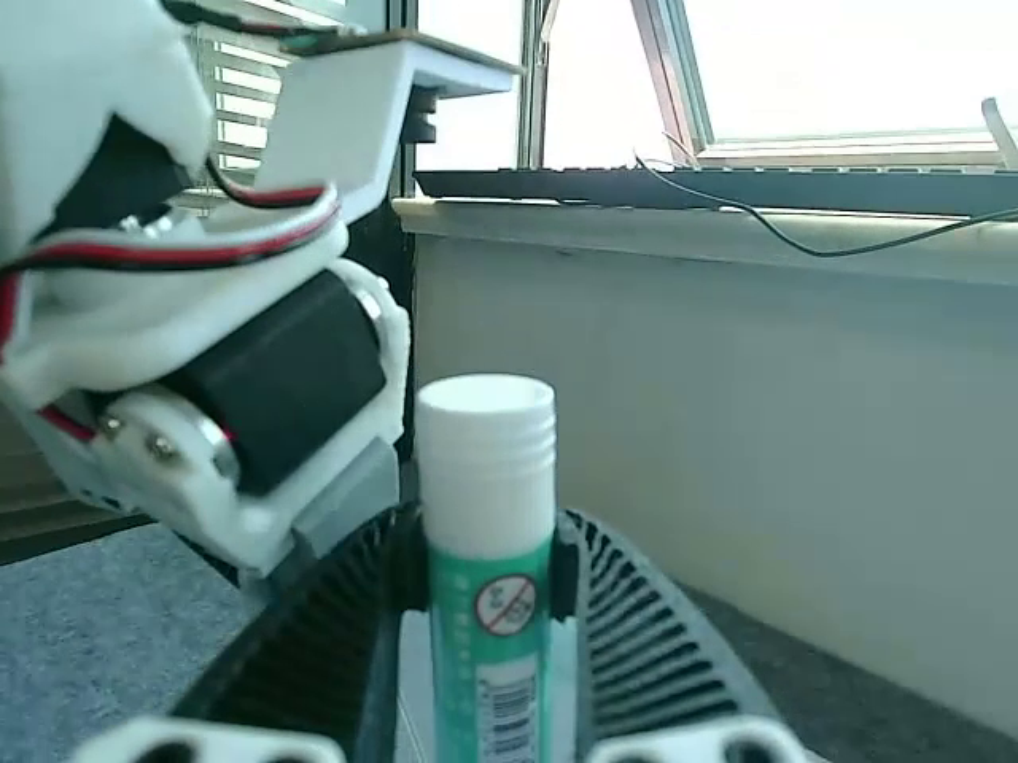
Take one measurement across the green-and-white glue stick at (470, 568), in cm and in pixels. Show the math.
Real size ~ 2.0 cm
Edges: (428, 568), (549, 568)
Size in the image = 549 - 428 = 121 px
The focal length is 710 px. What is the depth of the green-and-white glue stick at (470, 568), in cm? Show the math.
Depth = focal length * real size / size in the image = 710 * 2.0 / 121 = 11.7 cm
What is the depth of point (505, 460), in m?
0.109
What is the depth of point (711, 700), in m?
0.082
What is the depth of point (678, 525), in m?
0.509
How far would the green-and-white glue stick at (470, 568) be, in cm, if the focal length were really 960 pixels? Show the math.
Depth = focal length * real size / size in the image = 960 * 2.0 / 121 = 15.9 cm
